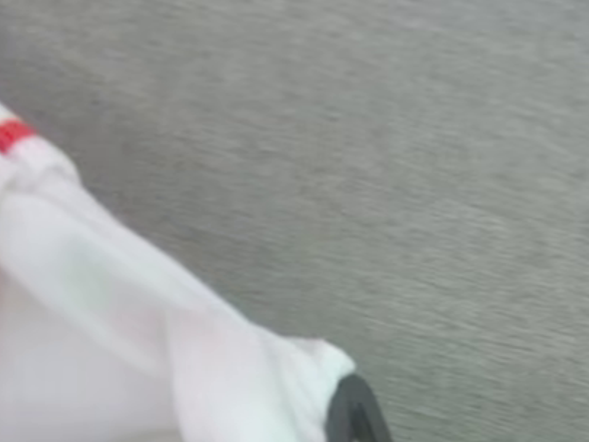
Tell me the distance from the camera to pixel column 435, row 124. Answer in cm. Use a full sentence.
=> The range from the camera to pixel column 435, row 124 is 19.1 cm.
How far from the camera would you say pixel column 290, row 117 is? Answer in cm. Use a full sentence.
=> Pixel column 290, row 117 appears at a camera distance of 18.6 cm.
Tell me the distance from the camera to pixel column 506, row 63. Answer in cm. Use a full sentence.
=> The range from the camera to pixel column 506, row 63 is 20.1 cm.
Measure pixel column 303, row 23 to pixel column 429, row 138, straight line. Answer in cm. Use a full sentence.
=> Pixel column 429, row 138 lies at a distance from pixel column 303, row 23 of about 4.5 cm.
Report the depth value at pixel column 469, row 194. Answer in cm. Use a full sentence.
=> The camera sees pixel column 469, row 194 at a depth of 18.7 cm.
What is the distance between the camera and pixel column 429, row 138? Answer in cm. Use a full sentence.
=> Looking through the camera, pixel column 429, row 138 is about 19.0 cm away.
